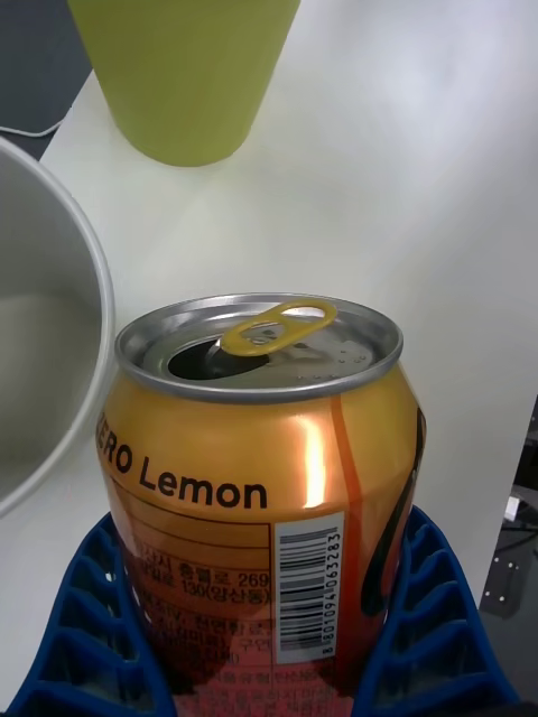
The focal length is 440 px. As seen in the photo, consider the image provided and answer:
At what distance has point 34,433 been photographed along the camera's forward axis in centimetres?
41.0

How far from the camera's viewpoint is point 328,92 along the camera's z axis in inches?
20.67

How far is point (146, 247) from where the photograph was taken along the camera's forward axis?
45.5 centimetres

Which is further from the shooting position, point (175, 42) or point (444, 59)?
point (444, 59)

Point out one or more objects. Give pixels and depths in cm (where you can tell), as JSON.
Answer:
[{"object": "can", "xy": [265, 482]}, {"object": "green bin", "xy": [186, 73], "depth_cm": 32.3}]

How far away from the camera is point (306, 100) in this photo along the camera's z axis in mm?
517

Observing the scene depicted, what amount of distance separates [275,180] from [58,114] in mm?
1067

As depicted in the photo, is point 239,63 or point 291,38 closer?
point 239,63

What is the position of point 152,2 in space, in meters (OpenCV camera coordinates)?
(-0.068, -0.214, 0.260)

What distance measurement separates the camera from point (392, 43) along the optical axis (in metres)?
0.554

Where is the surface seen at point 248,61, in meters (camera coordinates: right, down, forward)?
(-0.014, -0.228, 0.332)

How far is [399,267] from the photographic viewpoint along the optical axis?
0.507 m

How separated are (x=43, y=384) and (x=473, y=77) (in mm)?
641

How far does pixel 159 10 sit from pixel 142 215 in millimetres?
213

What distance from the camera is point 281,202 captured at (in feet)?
1.613

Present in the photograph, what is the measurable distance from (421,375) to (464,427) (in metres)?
0.076

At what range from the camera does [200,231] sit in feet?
1.537

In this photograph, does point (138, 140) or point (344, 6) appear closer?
point (138, 140)
